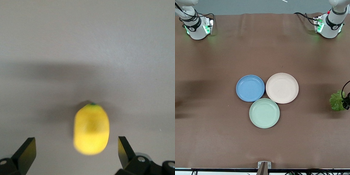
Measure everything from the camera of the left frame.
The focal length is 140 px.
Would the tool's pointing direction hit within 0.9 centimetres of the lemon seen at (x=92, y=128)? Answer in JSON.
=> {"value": false}
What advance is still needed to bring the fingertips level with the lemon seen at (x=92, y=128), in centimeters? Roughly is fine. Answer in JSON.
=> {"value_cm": 4}
